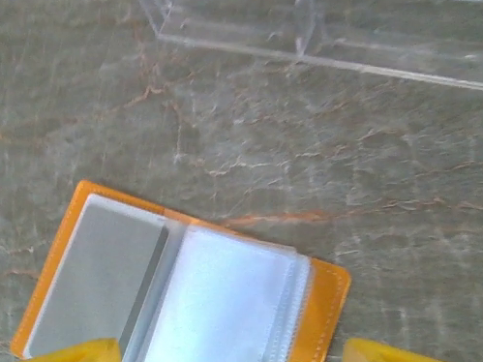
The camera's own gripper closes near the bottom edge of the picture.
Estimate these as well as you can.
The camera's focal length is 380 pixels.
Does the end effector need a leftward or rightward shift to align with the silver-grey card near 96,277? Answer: Left
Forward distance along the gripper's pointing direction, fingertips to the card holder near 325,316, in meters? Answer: 0.059 meters
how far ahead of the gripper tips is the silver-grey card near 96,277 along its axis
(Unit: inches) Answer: 3.9 inches
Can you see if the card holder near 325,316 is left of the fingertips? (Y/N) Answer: N
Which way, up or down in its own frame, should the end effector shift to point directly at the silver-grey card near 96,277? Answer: Down
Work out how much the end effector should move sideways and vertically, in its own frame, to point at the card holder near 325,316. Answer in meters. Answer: Right: 0.041 meters; down: 0.038 meters
